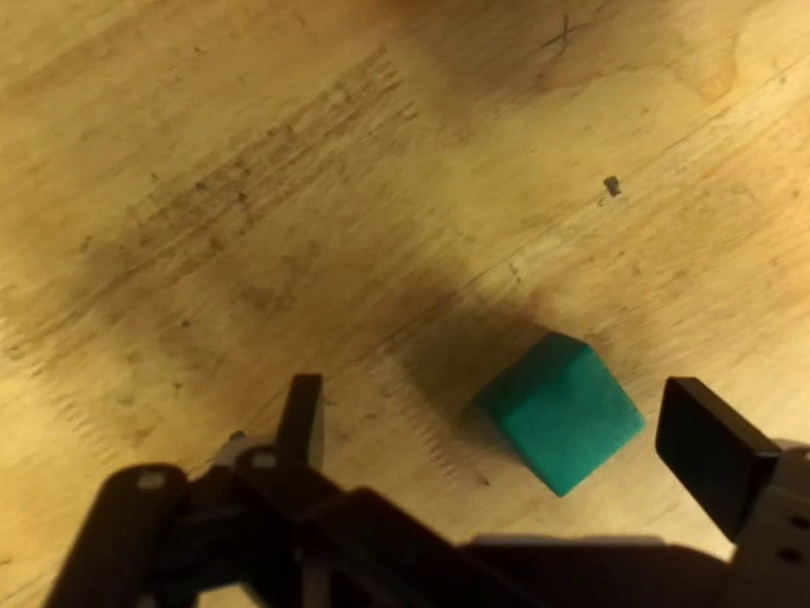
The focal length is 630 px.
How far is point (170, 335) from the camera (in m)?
0.18
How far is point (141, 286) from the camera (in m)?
0.18
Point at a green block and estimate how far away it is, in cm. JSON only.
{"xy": [556, 402], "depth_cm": 18.1}
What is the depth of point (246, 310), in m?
0.19
